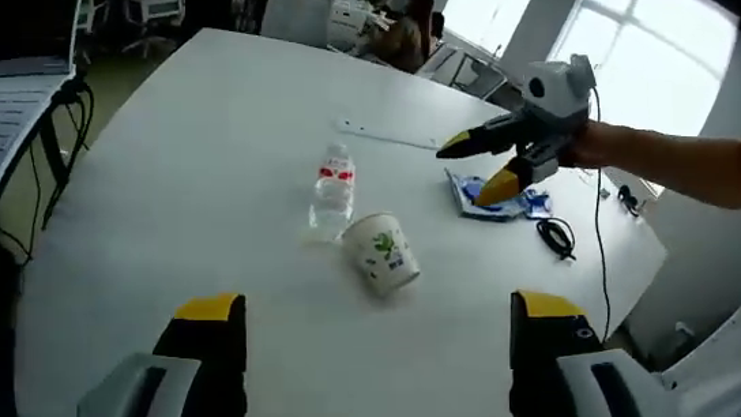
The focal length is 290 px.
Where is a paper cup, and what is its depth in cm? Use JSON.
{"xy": [377, 248], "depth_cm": 31.0}
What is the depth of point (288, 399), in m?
0.184
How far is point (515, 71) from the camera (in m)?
2.916
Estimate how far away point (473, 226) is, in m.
0.501
